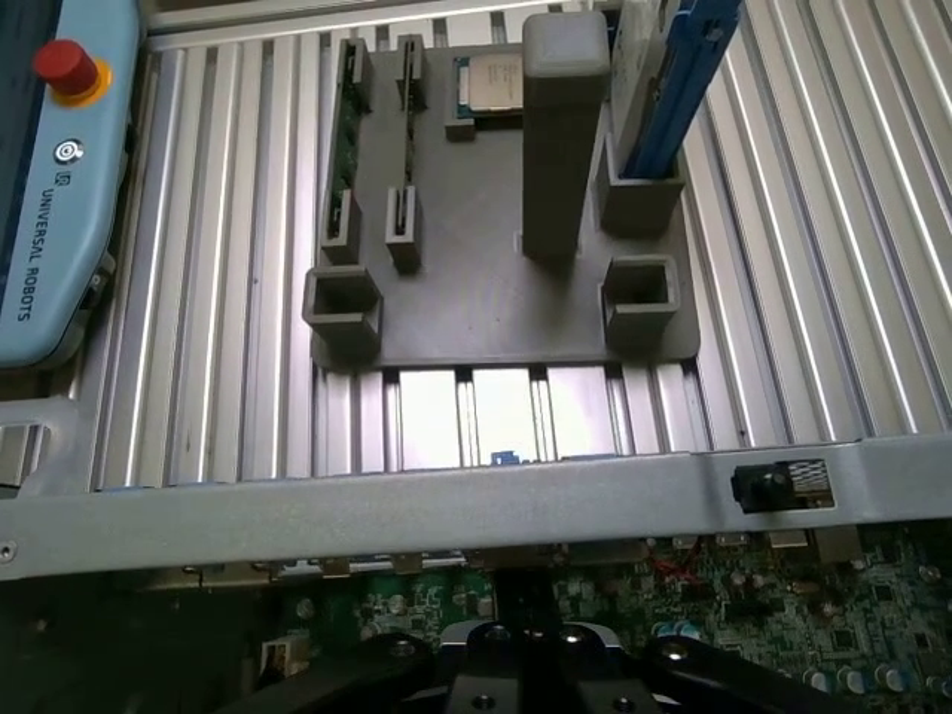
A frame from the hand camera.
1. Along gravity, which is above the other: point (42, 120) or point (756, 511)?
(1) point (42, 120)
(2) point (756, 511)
(2)
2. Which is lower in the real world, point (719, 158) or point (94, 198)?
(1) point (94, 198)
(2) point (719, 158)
(2)
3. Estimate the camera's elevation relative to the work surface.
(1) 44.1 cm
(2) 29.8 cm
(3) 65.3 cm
(2)
